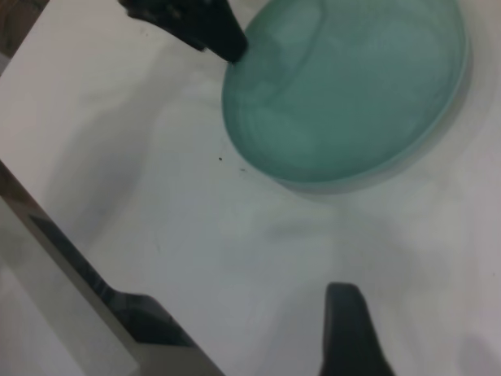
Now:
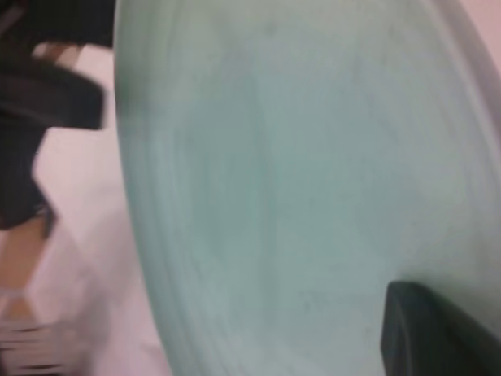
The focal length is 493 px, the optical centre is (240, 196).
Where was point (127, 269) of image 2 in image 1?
[97, 214]
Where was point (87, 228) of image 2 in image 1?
[45, 176]
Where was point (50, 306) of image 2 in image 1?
out of view
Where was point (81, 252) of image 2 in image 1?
[36, 201]
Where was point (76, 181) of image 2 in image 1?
[32, 130]
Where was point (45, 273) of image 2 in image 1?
out of view
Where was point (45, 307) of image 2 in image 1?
out of view
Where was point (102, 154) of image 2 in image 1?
[70, 101]
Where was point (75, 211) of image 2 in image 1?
[29, 159]
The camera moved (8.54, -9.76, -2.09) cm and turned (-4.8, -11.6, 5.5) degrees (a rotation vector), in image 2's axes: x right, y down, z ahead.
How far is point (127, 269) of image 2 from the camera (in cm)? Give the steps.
Match in image 1: (97, 214)
Lens distortion: small
Without the rotation = (97, 214) rotated by (4.8, 11.6, -5.5) degrees = (201, 181)
Shift in y = 181 - 269 = -88 px
Pixels from centre = 181 - 196 = -15 px
Depth = (focal length · move down - pixels from centre · move ahead) / shift = (493 · (-9.76) - (-15) · (-2.09)) / (-88) = (-4811.68 - 31.35) / (-88) = -4843.03 / (-88) = 55.0 cm
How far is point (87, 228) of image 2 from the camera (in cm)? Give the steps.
Match in image 1: (45, 176)
Lens distortion: small
Without the rotation = (45, 176) rotated by (4.8, 11.6, -5.5) degrees = (150, 150)
Shift in y = 150 - 228 = -78 px
Pixels from centre = 150 - 196 = -46 px
Depth = (focal length · move down - pixels from centre · move ahead) / shift = (493 · (-9.76) - (-46) · (-2.09)) / (-78) = (-4811.68 - 96.14) / (-78) = -4907.82 / (-78) = 62.9 cm
